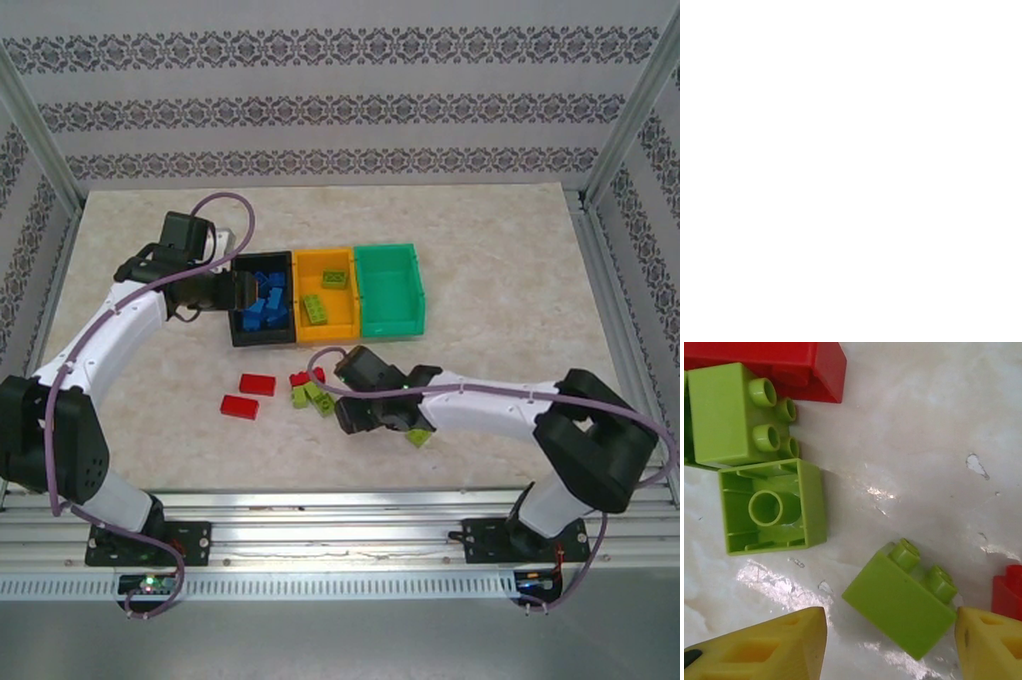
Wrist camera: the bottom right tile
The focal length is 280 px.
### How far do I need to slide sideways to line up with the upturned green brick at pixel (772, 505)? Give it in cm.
Should be 4.9 cm left.

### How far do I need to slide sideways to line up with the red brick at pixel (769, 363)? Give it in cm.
Should be 4.0 cm left.

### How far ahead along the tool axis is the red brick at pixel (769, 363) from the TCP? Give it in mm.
34 mm along the approach axis.

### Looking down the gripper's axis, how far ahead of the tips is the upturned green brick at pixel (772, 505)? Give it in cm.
3.7 cm.

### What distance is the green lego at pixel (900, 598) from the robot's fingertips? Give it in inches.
Estimated at 0.5 in.

